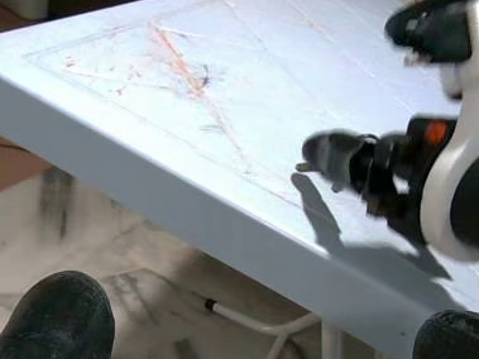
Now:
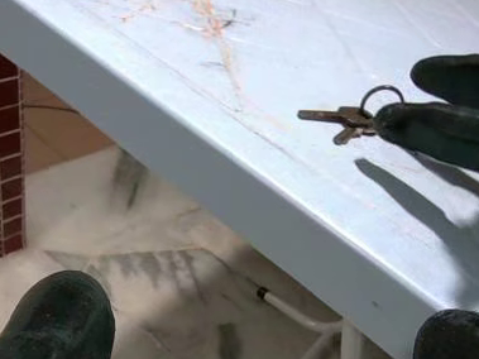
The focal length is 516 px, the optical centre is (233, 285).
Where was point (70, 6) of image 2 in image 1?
[68, 86]
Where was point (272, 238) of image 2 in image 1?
[304, 287]
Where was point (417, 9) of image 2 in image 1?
[346, 38]
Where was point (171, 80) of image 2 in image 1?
[184, 151]
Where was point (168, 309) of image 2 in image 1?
[122, 335]
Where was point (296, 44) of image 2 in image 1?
[267, 94]
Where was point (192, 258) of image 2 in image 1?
[136, 280]
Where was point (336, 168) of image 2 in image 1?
[345, 216]
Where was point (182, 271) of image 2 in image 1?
[128, 294]
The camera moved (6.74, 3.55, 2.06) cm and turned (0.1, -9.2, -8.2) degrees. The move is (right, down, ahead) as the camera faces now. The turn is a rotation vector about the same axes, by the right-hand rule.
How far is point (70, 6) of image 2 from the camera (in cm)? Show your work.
Same point in image 1: (68, 86)
Lens distortion: small
Without the rotation = (68, 86) rotated by (-0.1, 9.2, 8.2) degrees = (184, 79)
Disparity in x = 184 − 70 = 114 px
Pixels from centre = 184 − 233 = -49 px
Depth = (focal length × move right − pixels from centre × move ahead) / disparity = (516 × 6.74 − (-49) × 2.06) / 114 = (3477.84 − (-100.94)) / 114 = 3578.78 / 114 = 31.4 cm
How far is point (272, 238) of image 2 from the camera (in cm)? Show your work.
Same point in image 1: (304, 287)
Lens distortion: small
Without the rotation = (304, 287) rotated by (-0.1, 9.2, 8.2) degrees = (390, 305)
Disparity in x = 390 − 272 = 118 px
Pixels from centre = 390 − 233 = 157 px
Depth = (focal length × move right − pixels from centre × move ahead) / disparity = (516 × 6.74 − 157 × 2.06) / 118 = (3477.84 − 323.42) / 118 = 3154.42 / 118 = 26.7 cm
